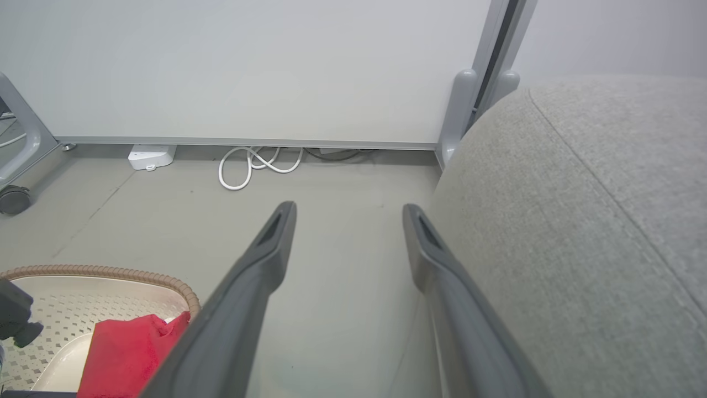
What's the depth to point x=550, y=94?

About 21.0 centimeters.

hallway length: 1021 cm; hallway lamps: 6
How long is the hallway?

1021 cm

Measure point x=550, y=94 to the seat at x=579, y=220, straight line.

About 12.7 centimeters.

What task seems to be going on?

The task isn't clear, but it may involve the red cloth in the basket.

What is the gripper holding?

The gripper isn't holding anything; its jaws are open and empty.

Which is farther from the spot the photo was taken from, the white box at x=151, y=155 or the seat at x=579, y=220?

The white box.

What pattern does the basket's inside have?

Rows of small holes or dots

